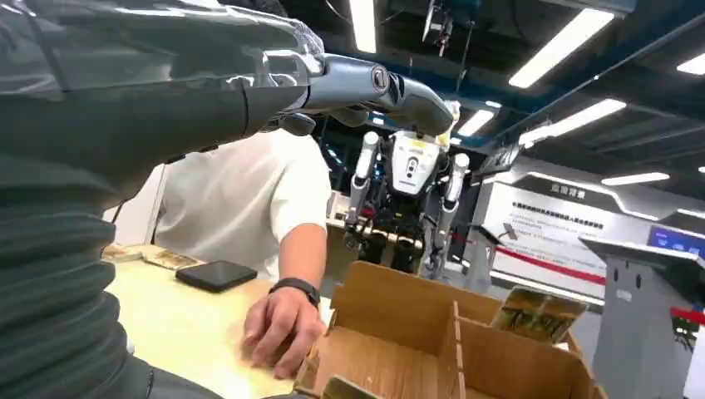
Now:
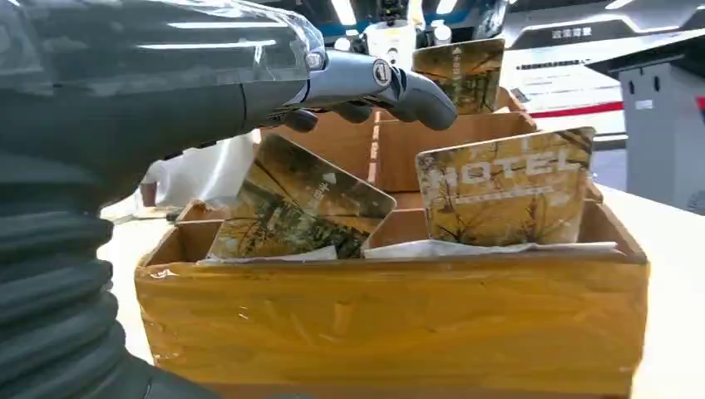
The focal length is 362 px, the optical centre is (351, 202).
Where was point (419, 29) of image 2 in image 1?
[443, 150]
